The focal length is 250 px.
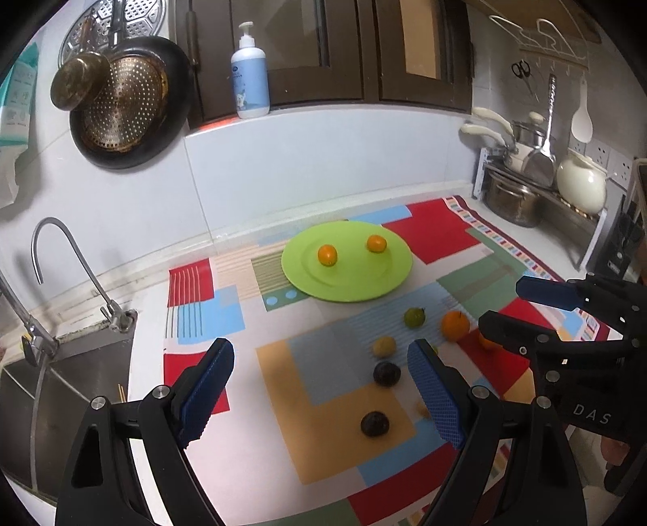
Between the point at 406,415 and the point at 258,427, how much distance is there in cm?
15.8

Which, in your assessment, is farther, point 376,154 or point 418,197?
point 418,197

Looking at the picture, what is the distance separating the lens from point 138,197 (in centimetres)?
33.1

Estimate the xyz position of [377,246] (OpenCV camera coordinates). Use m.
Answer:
(0.098, -0.049, 0.421)

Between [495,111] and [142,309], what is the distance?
1.005 metres

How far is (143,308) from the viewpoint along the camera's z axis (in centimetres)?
37.0

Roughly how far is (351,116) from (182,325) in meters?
0.464

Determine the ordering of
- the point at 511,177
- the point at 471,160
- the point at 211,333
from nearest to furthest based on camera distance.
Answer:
the point at 211,333 < the point at 511,177 < the point at 471,160

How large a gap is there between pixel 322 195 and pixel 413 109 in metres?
0.306

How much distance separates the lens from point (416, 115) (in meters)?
0.433

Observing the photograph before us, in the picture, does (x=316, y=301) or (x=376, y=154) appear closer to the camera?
(x=316, y=301)

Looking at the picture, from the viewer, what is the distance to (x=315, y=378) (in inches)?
10.53

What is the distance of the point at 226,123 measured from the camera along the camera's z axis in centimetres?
33.7

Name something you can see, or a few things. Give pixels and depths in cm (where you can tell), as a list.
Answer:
- soap bottle [250, 77]: 29.5 cm
- rack [526, 182]
- sink [69, 376]
- green plate [376, 283]: 36.7 cm

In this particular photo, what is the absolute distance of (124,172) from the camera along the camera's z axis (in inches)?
11.52

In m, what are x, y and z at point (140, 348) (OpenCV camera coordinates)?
(-0.282, 0.117, 0.302)

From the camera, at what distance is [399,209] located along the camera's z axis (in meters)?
0.539

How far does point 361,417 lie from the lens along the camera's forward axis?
226mm
